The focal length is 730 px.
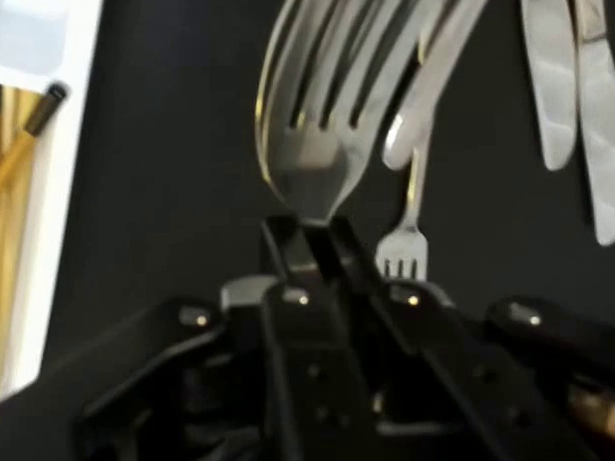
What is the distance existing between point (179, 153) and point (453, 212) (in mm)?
130

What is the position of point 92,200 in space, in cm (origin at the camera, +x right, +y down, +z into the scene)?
(-9.8, -1.4, 32.4)

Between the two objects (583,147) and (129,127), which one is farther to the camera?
(583,147)

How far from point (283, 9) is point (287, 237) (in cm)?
15.1

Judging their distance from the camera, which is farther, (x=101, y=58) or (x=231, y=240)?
(x=231, y=240)

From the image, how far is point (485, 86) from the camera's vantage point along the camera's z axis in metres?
0.318

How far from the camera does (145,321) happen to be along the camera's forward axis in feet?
0.386

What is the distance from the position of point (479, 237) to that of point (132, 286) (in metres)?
0.169

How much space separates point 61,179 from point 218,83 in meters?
0.076

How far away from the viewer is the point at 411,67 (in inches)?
12.05

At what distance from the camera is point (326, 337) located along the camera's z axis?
4.56 inches

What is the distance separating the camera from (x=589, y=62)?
314 millimetres

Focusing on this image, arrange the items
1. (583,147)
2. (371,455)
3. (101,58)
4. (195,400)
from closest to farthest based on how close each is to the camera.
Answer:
(371,455)
(195,400)
(101,58)
(583,147)

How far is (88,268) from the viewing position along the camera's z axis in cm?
34.6

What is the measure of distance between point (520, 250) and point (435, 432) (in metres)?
0.285

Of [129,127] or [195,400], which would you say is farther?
[129,127]

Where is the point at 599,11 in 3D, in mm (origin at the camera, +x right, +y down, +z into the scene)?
(109, -84, 300)

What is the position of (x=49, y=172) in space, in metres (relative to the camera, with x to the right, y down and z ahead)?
(-0.099, -0.022, 0.270)

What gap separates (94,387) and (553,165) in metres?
0.284

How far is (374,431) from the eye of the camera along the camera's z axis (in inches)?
3.61

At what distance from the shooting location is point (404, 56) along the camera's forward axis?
297mm

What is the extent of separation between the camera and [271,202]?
13.34 inches

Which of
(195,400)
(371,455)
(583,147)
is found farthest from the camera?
(583,147)
